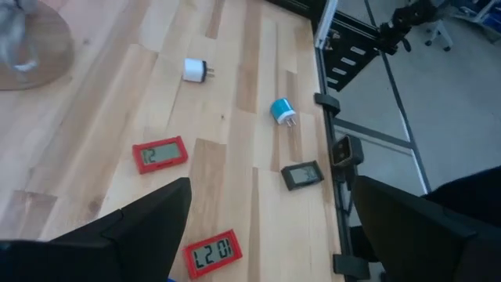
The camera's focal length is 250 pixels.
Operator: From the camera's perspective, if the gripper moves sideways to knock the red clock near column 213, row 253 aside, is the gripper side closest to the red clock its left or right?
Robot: left
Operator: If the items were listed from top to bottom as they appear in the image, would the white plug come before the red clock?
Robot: yes
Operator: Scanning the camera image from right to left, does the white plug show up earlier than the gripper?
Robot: no
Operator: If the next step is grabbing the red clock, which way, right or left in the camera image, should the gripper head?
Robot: left
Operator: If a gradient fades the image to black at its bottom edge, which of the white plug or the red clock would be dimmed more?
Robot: the red clock
